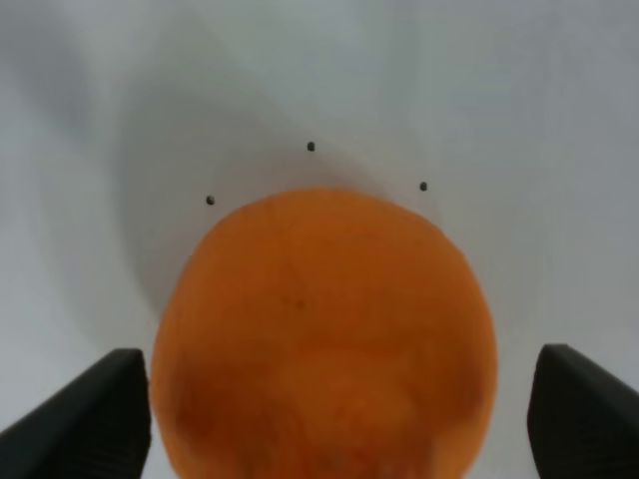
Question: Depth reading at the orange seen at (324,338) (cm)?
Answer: 11.5 centimetres.

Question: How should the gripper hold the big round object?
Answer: Gently, by both sides.

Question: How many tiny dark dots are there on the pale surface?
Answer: There are three tiny dark dots.

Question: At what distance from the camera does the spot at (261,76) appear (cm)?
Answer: 16.5 centimetres.

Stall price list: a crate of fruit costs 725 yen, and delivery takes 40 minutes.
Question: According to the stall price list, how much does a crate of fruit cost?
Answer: A crate of fruit costs 725 yen.

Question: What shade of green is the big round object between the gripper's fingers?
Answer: The big round object is not green; it is orange.

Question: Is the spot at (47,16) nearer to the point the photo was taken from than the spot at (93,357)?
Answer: Yes.

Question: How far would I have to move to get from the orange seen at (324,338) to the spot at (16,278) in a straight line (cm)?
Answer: 11.2 centimetres.

